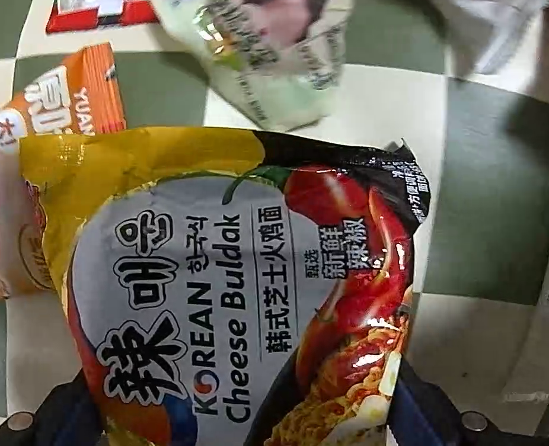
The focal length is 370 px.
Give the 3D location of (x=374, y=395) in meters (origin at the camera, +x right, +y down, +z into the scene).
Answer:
(0.025, 0.041, 0.079)

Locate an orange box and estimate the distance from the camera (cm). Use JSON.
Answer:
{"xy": [76, 94], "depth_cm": 10.3}

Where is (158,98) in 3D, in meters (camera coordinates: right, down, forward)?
(-0.038, -0.042, 0.113)

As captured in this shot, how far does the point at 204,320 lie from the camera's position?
0.073 metres

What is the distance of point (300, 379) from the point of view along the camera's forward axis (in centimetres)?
7.5

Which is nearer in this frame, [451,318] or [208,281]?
[208,281]

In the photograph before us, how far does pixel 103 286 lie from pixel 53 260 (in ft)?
0.054

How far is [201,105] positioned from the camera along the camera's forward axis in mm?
114

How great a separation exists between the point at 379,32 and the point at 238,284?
9.6 cm

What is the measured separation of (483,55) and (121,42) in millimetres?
130

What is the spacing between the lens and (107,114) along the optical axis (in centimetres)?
10.5

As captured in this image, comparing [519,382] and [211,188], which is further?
[519,382]

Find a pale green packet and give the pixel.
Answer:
(278, 35)

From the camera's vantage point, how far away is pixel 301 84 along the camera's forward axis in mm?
108

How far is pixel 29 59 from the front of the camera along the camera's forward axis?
11.4 cm

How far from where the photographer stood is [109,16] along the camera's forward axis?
0.113 meters

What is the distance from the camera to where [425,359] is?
0.118 metres

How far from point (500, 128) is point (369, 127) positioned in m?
0.050
